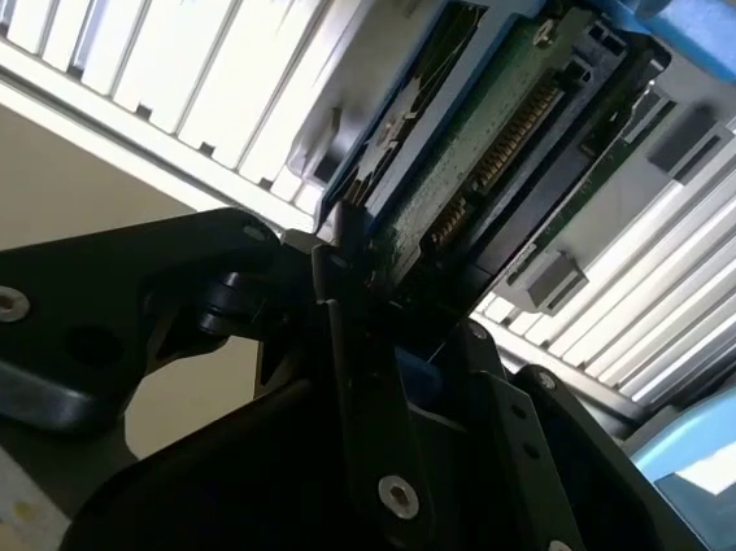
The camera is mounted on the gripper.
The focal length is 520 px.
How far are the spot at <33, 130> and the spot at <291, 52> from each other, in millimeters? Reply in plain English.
The spot at <291, 52> lies at a distance from the spot at <33, 130> of about 169 mm.

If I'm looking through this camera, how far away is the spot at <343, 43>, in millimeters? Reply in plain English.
From where the picture was taken, the spot at <343, 43> is about 275 mm away.

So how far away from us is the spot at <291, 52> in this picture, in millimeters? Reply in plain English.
Looking through the camera, the spot at <291, 52> is about 282 mm away.

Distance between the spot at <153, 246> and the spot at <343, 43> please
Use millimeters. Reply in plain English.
Straight-line distance, the spot at <153, 246> to the spot at <343, 43>: 221 mm.

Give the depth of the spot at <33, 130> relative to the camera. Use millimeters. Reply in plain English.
From where the picture was taken, the spot at <33, 130> is about 309 mm away.

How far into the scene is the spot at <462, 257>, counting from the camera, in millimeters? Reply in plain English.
Seen from the camera, the spot at <462, 257> lies at a depth of 118 mm.

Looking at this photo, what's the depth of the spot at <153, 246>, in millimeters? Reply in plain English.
The spot at <153, 246> sits 92 mm from the camera.

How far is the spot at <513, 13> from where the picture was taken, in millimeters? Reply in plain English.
Looking through the camera, the spot at <513, 13> is about 119 mm away.

